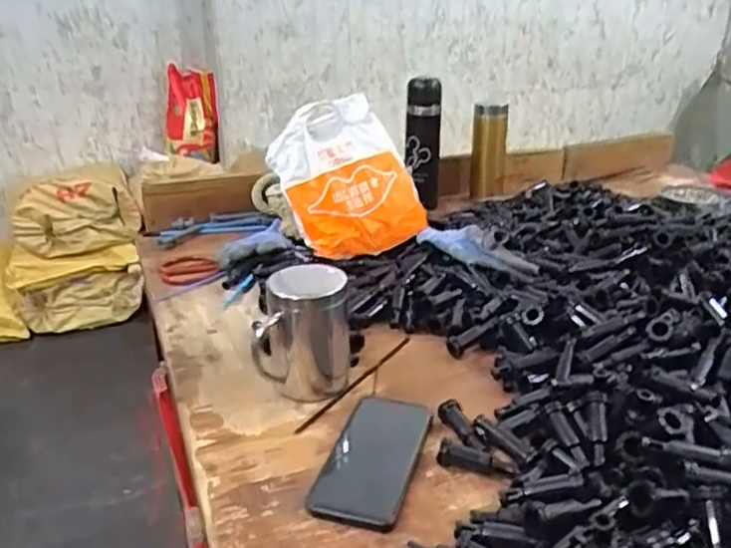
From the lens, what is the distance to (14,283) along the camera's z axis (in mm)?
2092

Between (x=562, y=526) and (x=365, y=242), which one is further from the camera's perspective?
(x=365, y=242)

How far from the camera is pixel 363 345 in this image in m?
0.755

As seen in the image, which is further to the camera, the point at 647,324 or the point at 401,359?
the point at 401,359

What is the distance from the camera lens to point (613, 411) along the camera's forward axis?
57.5 cm

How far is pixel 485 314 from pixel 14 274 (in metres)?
1.851

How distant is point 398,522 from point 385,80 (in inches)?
101.20

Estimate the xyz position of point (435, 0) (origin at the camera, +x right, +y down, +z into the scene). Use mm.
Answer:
(268, -1042, 2507)

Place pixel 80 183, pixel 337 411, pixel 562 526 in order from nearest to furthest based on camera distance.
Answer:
pixel 562 526
pixel 337 411
pixel 80 183

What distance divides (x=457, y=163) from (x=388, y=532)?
2.938 feet

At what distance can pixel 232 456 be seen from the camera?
58.9cm

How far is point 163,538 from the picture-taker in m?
1.386

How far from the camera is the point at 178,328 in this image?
810 mm

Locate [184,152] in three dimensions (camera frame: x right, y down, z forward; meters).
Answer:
(-0.664, -0.444, 2.414)

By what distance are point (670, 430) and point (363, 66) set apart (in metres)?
2.428

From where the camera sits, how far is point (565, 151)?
4.333 feet

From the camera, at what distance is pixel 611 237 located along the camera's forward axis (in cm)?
89.7

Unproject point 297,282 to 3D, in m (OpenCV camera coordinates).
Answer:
(-0.067, 0.008, 0.647)

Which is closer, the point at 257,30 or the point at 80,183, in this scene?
the point at 80,183

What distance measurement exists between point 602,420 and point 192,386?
0.408m

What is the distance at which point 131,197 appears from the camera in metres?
2.262

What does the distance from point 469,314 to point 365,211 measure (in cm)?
24.1

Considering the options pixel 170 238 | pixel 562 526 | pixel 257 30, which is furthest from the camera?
pixel 257 30
